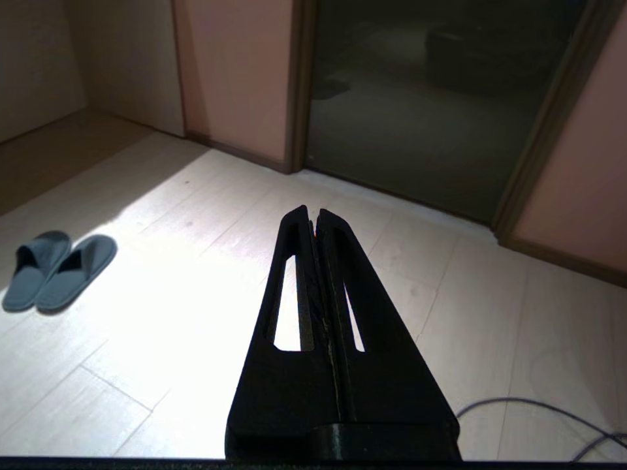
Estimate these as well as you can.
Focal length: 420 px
Query: What's farther from the viewpoint: the spot at pixel x=503, y=326 or the spot at pixel x=434, y=169?
Result: spot at pixel x=434, y=169
Query: Distance from camera: which is greater, the spot at pixel x=534, y=25 or the spot at pixel x=89, y=145?
Result: spot at pixel x=89, y=145
Query: Which sits in front relative to the camera, the spot at pixel x=141, y=275 or the spot at pixel x=345, y=106?
Result: spot at pixel x=141, y=275
